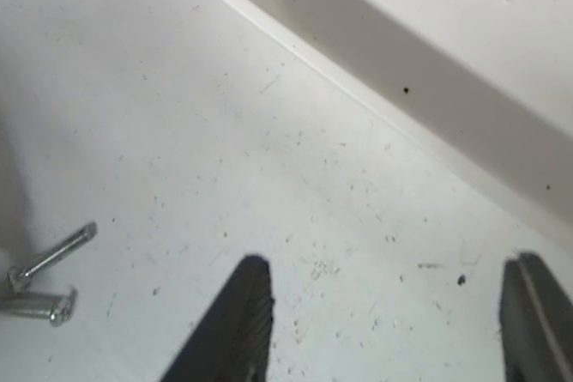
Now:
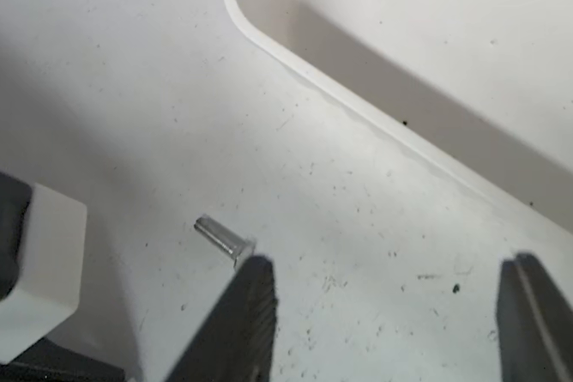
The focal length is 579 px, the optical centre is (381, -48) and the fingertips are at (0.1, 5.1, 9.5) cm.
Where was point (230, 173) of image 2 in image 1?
[207, 141]
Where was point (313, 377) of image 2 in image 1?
[301, 373]
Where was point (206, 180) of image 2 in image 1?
[179, 148]
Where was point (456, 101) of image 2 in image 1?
[466, 67]
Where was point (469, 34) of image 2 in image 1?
out of view
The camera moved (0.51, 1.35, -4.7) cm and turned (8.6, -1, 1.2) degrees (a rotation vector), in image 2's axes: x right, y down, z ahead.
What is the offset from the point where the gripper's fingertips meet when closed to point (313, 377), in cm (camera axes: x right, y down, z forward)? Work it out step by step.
Same point in image 1: (301, 373)
Lens distortion: small
With the camera's turn undone = (301, 373) rotated by (-8.6, 1, -1.2) degrees = (312, 524)
Shift in y = 524 - 377 = 147 px
Pixels from centre = 524 - (-48) = 572 px
Depth = (focal length * move down - pixels from centre * move ahead) / shift = (579 * 1.35 - 572 * (-4.7)) / 147 = (781.65 - (-2688.4)) / 147 = 3470.05 / 147 = 23.6 cm
Right of the camera: about -2.8 cm
Down from the camera: about 16.2 cm
From the fingertips = (right, down, depth) - fingertips = (-2.8, 16.2, 23.6) - (0.1, 5.1, 9.5) = (-2.9, 11.1, 14.1) cm
Between the fingers? no
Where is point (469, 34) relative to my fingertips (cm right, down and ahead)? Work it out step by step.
Same point in image 1: out of view, so can't triangulate
Estimated depth: about 31.0 cm
Right of the camera: about 4.7 cm
Down from the camera: about 4.1 cm
From the fingertips = (right, down, depth) - fingertips = (4.7, 4.1, 31.0) - (0.1, 5.1, 9.5) = (4.6, -1.0, 21.5) cm
Between the fingers? no
